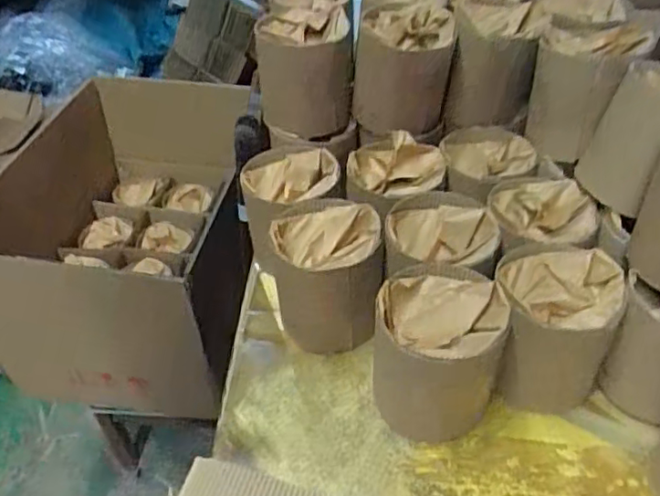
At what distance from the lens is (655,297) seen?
509mm

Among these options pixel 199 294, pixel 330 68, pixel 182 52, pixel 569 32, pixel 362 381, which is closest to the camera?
pixel 362 381

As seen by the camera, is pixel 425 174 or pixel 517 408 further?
pixel 425 174

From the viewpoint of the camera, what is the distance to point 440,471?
1.611 ft

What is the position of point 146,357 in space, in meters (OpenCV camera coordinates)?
(-0.283, 0.169, 0.904)

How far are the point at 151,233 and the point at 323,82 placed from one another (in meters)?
0.50

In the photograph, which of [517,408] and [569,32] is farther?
[569,32]

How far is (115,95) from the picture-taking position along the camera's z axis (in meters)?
1.23

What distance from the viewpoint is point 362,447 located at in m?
0.51

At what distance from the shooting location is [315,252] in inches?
22.37

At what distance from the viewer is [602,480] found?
483 mm

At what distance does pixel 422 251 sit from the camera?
0.58 m

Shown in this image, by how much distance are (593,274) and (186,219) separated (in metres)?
0.83

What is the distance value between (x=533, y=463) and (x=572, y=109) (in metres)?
0.35

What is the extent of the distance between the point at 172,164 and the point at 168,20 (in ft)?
2.58

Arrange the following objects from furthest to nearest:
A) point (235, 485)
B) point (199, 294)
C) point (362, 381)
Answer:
1. point (199, 294)
2. point (362, 381)
3. point (235, 485)

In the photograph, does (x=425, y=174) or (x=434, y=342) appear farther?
(x=425, y=174)

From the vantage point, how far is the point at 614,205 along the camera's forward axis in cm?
55.9

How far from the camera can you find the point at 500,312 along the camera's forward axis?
0.47 m

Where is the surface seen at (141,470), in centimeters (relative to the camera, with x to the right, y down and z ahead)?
(-45.0, 53.3, 140.0)

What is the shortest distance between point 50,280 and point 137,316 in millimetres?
127

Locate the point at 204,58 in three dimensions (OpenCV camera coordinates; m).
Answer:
(-0.351, -0.530, 1.667)

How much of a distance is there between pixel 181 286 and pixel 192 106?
52.1 cm
